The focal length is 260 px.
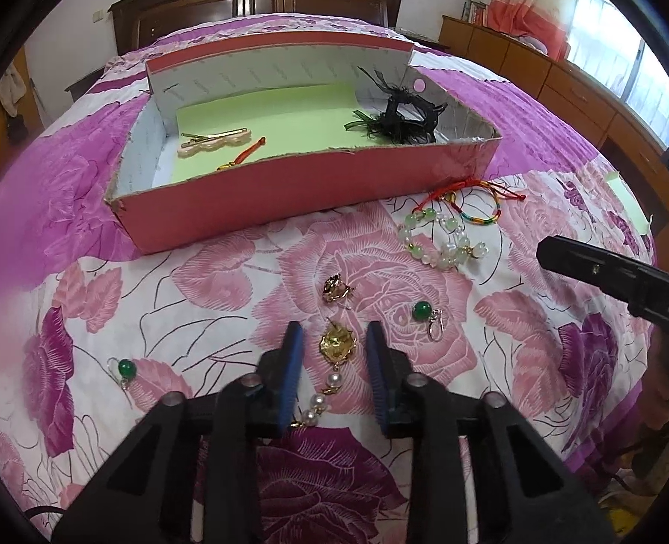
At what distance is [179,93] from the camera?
0.173m

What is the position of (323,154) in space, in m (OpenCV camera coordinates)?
(-0.005, -0.056, 0.117)

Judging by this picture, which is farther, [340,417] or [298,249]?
[298,249]

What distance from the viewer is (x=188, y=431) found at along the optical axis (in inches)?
2.20

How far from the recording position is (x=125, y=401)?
0.281 ft

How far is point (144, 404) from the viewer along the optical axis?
88mm

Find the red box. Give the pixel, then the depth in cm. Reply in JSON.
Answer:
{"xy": [293, 194], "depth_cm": 13.7}

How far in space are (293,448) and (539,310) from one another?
0.165 metres

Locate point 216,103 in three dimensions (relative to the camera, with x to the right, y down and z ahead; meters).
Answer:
(-0.115, -0.164, 0.199)

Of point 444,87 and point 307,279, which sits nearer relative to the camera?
point 307,279

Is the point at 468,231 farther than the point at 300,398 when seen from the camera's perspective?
Yes

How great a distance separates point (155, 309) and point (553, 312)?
24.7 centimetres

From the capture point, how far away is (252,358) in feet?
0.360

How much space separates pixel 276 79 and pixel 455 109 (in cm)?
18.0

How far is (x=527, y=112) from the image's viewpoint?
0.415 metres

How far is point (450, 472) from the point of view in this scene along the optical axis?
0.040 meters

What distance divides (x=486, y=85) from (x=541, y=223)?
1.835 feet

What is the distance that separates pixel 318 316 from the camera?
0.411 feet

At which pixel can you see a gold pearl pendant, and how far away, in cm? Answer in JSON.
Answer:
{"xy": [337, 345], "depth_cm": 11.8}
